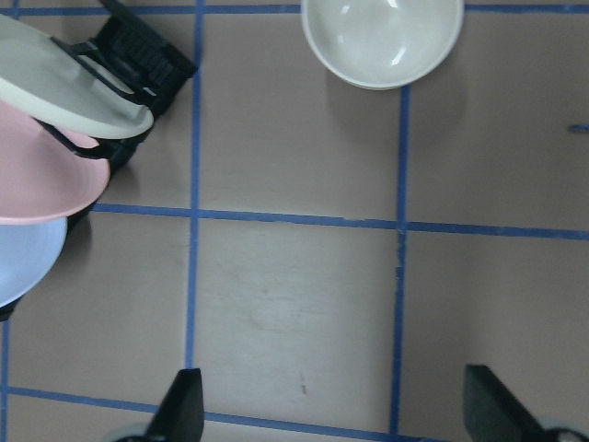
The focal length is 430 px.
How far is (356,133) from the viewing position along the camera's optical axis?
482 millimetres

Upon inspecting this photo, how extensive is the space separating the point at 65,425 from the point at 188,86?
1.484ft

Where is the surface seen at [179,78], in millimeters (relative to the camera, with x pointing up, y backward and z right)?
(164, -493, -137)

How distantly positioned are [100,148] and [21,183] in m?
0.082

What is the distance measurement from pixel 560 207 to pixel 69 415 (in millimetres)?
633

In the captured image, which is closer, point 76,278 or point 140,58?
point 140,58

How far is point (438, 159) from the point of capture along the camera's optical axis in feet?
1.544

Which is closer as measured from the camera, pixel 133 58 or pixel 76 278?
pixel 133 58

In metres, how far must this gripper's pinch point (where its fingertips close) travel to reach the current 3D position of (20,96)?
0.339

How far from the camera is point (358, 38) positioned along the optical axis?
47.8cm

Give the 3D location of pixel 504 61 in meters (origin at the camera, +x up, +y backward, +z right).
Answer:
(0.172, -0.458, 0.222)

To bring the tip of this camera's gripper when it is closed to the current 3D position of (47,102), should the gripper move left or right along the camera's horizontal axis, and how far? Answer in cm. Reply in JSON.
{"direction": "left", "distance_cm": 22.2}

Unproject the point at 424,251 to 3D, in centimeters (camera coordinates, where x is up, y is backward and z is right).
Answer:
(-3.5, -47.5, 14.1)

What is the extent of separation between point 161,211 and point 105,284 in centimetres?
11.7

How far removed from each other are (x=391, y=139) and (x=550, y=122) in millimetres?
168

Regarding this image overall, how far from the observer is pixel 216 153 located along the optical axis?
503 millimetres

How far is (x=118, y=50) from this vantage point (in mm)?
485

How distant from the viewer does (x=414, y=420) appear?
48.1 cm

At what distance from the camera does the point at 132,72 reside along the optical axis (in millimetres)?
477

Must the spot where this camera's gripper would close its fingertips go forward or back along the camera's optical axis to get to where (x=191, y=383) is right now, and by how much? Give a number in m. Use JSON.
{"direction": "back", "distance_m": 0.027}

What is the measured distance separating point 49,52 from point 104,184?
0.137 m

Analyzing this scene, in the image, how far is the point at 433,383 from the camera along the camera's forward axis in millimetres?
477

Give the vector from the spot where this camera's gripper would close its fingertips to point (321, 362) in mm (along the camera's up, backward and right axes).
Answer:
(-106, -333, 15)

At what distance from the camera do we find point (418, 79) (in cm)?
47.1
